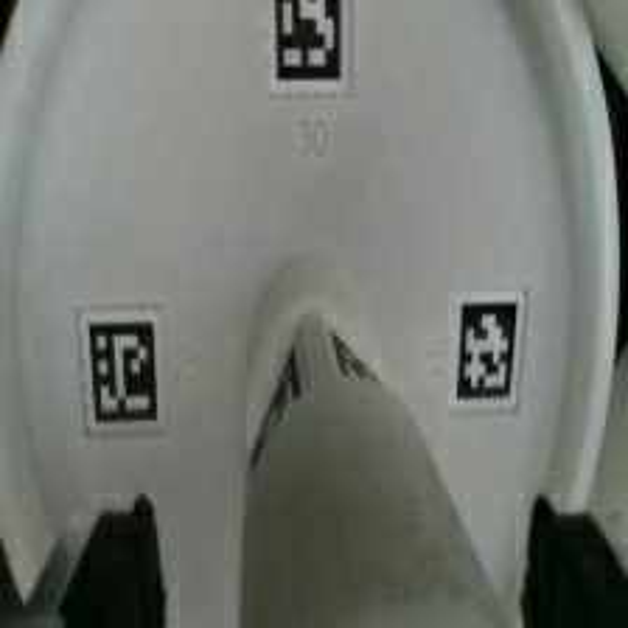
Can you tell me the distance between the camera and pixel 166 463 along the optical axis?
159 mm

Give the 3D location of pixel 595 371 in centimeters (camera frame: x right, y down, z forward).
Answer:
(9.9, 1.3, 15.9)

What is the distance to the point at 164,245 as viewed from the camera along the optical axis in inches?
5.77

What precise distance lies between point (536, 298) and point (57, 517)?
0.18 m

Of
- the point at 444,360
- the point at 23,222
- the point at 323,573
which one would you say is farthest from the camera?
the point at 444,360

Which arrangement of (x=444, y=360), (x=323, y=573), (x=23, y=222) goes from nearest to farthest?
(x=323, y=573) → (x=23, y=222) → (x=444, y=360)

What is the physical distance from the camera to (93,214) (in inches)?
5.61

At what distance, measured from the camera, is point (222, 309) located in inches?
5.99

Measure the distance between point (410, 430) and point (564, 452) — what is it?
0.11 m

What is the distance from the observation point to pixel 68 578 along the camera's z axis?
2.77 inches

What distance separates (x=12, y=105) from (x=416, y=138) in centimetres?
12.3

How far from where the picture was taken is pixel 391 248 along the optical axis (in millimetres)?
155

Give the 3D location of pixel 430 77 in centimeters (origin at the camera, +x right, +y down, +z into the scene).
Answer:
(3.7, -4.3, 14.6)

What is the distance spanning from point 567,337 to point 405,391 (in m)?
0.06

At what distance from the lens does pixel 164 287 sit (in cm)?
14.9

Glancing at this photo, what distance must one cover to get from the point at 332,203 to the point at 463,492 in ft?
0.27

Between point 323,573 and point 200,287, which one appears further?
point 200,287

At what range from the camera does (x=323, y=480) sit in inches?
2.92

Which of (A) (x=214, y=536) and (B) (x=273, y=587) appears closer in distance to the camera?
(B) (x=273, y=587)

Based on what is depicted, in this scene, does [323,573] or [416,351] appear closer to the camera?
[323,573]

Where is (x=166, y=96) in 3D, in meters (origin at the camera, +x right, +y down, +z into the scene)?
(-0.047, -0.037, 0.139)

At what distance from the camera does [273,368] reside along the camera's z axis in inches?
4.96

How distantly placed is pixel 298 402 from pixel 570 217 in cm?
11.7
